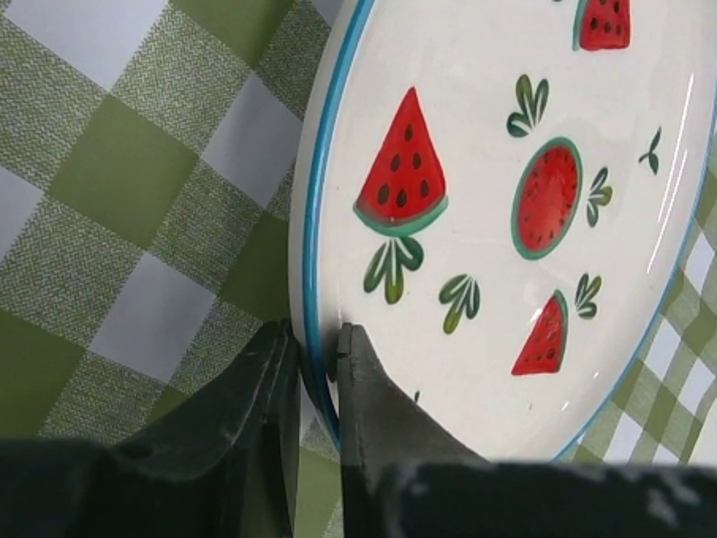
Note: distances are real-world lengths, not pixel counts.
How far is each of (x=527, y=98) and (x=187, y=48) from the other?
0.098 meters

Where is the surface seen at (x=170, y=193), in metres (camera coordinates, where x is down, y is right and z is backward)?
(-0.017, -0.043, -0.139)

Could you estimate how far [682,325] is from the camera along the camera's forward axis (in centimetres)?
31.3

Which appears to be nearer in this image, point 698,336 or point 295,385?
point 295,385

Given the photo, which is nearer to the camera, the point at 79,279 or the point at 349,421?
the point at 349,421

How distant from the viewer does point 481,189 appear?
177 millimetres

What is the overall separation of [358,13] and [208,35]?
0.118ft

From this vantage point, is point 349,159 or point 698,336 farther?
point 698,336

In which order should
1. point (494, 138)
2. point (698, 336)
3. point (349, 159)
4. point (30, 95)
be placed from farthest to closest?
point (698, 336)
point (494, 138)
point (349, 159)
point (30, 95)

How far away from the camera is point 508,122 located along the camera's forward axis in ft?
0.582

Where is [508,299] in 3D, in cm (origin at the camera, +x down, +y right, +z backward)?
(1.0, 4.8, -20.2)

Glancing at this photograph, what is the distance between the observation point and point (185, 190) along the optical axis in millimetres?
142

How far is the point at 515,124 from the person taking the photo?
180 mm

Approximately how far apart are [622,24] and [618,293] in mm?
103

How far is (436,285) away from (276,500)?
8.8cm

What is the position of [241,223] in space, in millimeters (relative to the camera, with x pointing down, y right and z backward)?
(-11, -29, -153)

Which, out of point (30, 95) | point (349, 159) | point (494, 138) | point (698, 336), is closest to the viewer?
point (30, 95)

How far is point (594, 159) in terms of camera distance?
213 mm

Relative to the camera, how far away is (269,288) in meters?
0.161

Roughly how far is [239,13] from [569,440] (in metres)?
0.198

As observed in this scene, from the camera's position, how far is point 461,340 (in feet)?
0.625

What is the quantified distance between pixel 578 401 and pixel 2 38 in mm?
229

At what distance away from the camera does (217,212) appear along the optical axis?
0.487 feet
